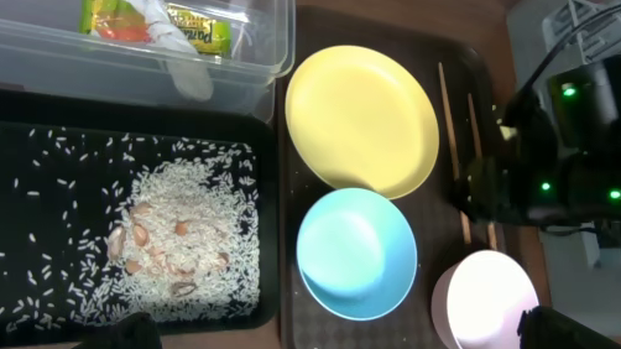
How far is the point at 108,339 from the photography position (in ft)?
0.255

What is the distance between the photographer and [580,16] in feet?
1.912

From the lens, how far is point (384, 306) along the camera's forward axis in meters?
0.360

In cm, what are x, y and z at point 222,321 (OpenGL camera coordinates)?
(-7.6, -12.7, -34.9)

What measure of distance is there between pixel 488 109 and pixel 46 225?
1.663 ft

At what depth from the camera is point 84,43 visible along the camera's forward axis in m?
0.290

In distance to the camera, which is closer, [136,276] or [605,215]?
[605,215]

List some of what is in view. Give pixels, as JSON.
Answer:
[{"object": "white scrap", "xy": [173, 40]}]

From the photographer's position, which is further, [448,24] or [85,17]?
[448,24]

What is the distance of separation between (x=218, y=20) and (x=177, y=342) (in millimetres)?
311

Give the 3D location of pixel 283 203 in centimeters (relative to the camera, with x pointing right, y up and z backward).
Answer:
(-2.5, -2.8, -38.6)

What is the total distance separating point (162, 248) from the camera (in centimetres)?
34.9

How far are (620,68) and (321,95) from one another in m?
0.274

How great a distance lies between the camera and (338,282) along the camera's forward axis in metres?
0.389

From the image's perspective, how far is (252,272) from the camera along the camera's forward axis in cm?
36.7

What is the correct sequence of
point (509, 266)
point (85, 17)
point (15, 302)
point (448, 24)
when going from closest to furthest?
1. point (15, 302)
2. point (85, 17)
3. point (509, 266)
4. point (448, 24)

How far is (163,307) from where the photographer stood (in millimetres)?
337

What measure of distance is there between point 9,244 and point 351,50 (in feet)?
1.214
